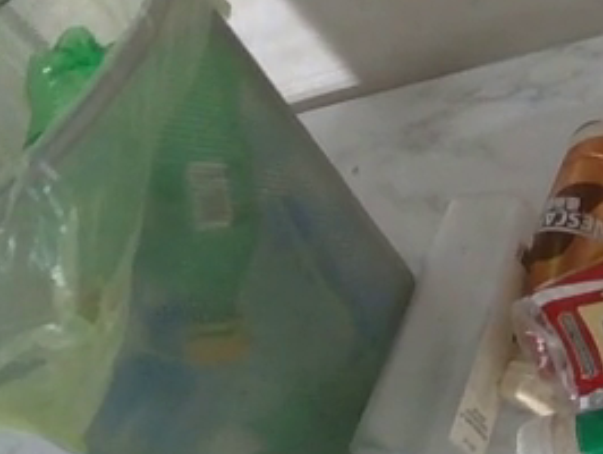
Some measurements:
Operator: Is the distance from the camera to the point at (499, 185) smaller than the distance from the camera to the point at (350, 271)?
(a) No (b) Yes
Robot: a
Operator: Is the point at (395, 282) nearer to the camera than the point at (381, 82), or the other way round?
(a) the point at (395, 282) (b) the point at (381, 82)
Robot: a
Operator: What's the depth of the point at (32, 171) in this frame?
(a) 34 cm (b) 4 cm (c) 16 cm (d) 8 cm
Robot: a
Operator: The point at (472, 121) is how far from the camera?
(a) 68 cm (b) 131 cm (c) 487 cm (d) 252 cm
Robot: a
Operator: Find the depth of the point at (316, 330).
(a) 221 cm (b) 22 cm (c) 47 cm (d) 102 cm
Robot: c
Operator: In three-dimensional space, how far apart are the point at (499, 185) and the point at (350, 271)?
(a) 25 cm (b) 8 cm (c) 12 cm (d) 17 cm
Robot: d
